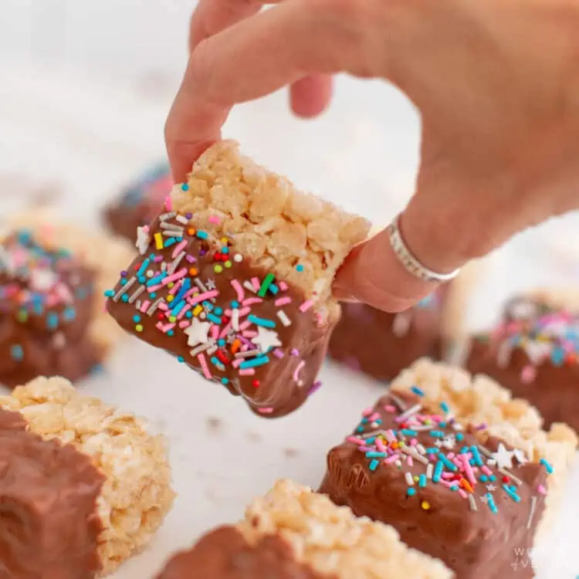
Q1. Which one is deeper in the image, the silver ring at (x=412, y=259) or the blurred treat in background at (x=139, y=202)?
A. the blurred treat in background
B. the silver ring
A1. A

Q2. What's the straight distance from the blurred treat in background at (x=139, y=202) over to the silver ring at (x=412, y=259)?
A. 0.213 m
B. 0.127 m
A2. A

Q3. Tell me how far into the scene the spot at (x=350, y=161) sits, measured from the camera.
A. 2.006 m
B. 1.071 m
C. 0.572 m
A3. C

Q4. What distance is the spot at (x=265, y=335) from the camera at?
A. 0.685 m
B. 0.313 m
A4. B

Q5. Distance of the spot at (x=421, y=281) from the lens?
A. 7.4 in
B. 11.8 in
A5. B

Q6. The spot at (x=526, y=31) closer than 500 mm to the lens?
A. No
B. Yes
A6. B

